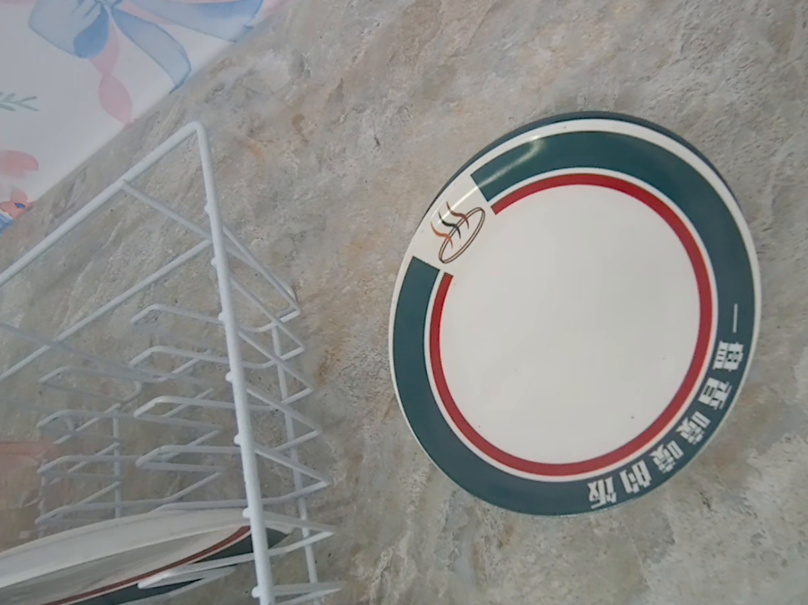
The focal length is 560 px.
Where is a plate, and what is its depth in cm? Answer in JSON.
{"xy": [574, 313], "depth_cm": 27.5}
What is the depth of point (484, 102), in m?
0.341
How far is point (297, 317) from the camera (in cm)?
36.7
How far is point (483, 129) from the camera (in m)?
0.337
